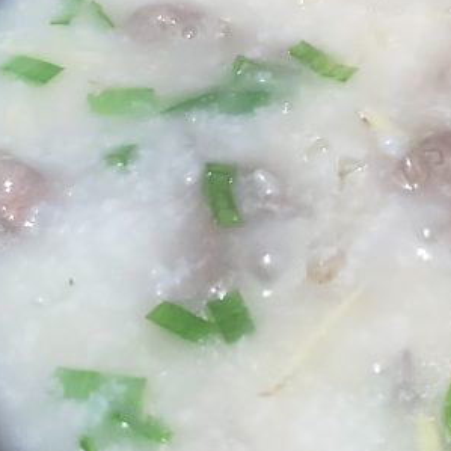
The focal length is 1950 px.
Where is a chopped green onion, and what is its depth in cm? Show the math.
Location: (236, 89)
Edge pixels: (165, 110), (285, 74)
Size in the image = √((285 - 165)² + (110 - 74)²) = 125 px
Physical size ≈ 3.3 cm
Distance = focal length · physical size / size in the image = 1950 · 3.3 / 125 = 51.5 cm
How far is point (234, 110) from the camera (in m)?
0.505
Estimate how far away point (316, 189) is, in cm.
48.4
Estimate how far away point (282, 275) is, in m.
0.464
